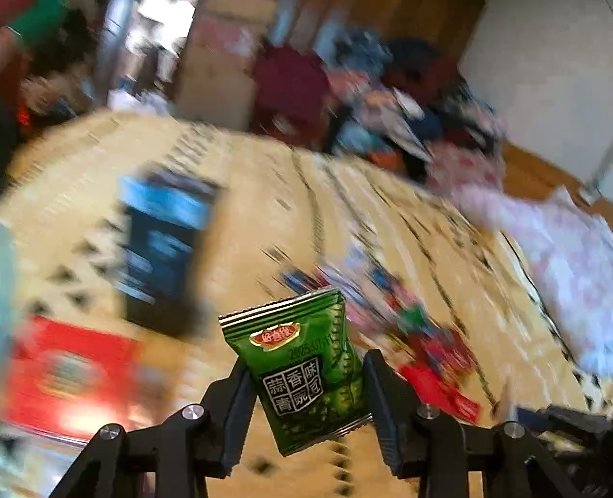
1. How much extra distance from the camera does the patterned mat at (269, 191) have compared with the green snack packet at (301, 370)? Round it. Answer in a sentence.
The camera's distance to the patterned mat at (269, 191) is greater than its distance to the green snack packet at (301, 370) by 69 centimeters.
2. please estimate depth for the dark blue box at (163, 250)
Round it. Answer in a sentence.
The distance from the camera to the dark blue box at (163, 250) is 29 centimeters.
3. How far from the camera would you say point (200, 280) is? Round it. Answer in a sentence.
The estimated depth of point (200, 280) from the camera is 44 centimeters.
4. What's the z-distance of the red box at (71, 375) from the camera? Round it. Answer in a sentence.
Seen from the camera, the red box at (71, 375) lies at a depth of 12 centimeters.
